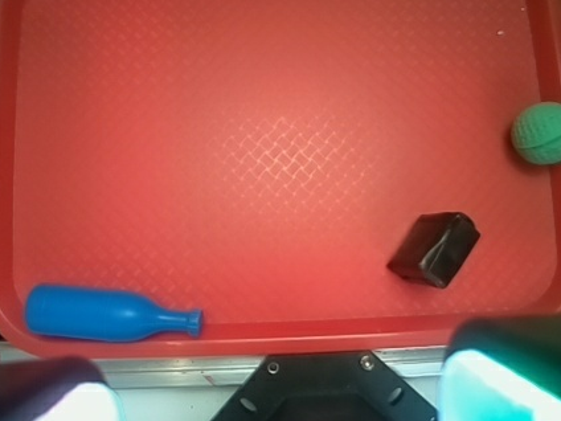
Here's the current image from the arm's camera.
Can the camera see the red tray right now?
Yes.
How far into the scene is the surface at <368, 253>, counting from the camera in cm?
29.2
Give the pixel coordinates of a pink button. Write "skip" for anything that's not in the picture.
skip
